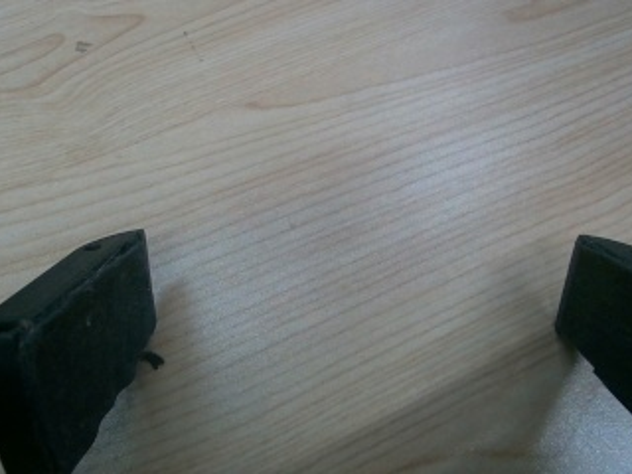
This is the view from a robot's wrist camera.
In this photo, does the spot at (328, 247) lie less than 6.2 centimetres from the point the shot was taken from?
no
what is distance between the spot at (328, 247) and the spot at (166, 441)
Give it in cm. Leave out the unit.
5.8
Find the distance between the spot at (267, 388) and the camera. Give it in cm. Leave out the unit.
9.7
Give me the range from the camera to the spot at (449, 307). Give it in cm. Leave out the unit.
10.5
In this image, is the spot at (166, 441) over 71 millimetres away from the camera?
yes
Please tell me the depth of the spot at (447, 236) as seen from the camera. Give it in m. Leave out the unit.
0.113
